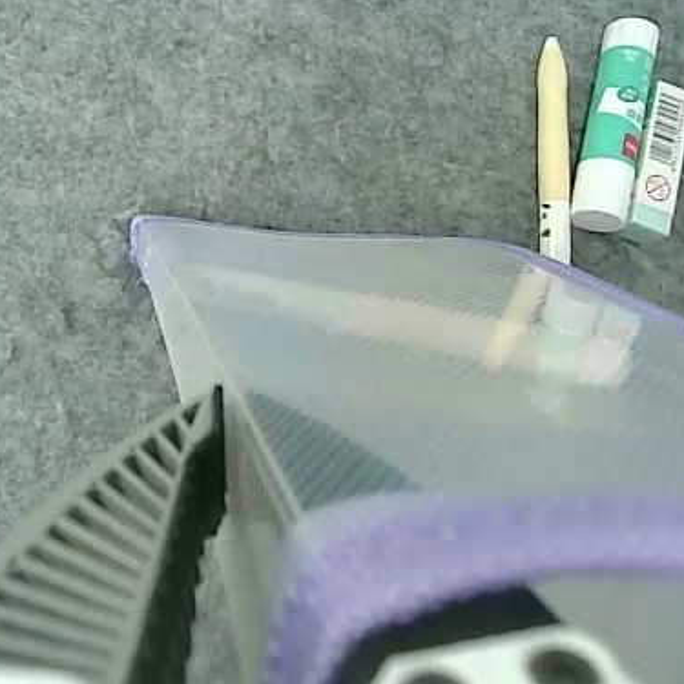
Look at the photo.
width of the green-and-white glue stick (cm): 2
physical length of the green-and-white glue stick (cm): 9
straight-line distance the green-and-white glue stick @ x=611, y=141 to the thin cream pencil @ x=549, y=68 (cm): 4
